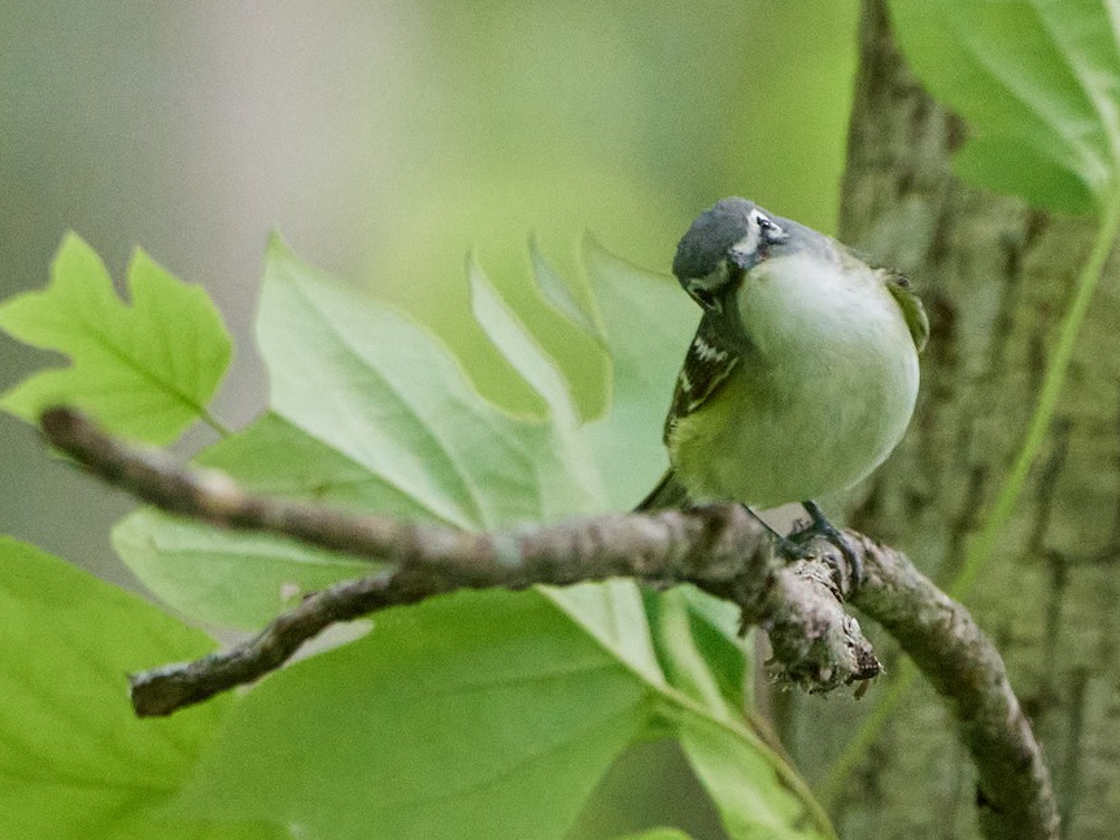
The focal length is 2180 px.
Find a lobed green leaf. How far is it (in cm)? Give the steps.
Pixel: (427, 753)
Opposite edges: (184, 810), (646, 688)
Apparent span = √((646 - 184)² + (810 - 688)²) = 478 px
True span ≈ 9.9 cm
Distance from the camera = focal length · true span / apparent span = 2180 · 9.9 / 478 = 45.2 cm
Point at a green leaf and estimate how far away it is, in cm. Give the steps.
Pixel: (377, 460)
Opposite edges: (116, 530), (587, 460)
Apparent span = √((587 - 116)² + (530 - 460)²) = 476 px
True span ≈ 10.1 cm
Distance from the camera = focal length · true span / apparent span = 2180 · 10.1 / 476 = 46.3 cm
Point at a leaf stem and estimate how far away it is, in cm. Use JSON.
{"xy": [1046, 399], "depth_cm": 52.2}
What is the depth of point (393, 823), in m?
0.449
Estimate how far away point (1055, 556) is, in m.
0.589
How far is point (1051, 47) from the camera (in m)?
0.506
